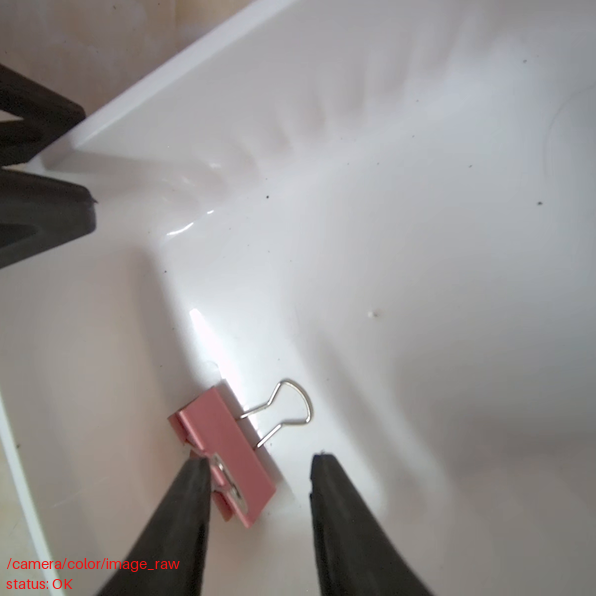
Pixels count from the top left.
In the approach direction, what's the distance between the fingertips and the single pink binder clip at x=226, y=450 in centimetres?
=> 3.6 centimeters
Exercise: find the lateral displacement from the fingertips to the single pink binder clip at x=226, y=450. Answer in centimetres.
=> 1.3 centimeters to the left
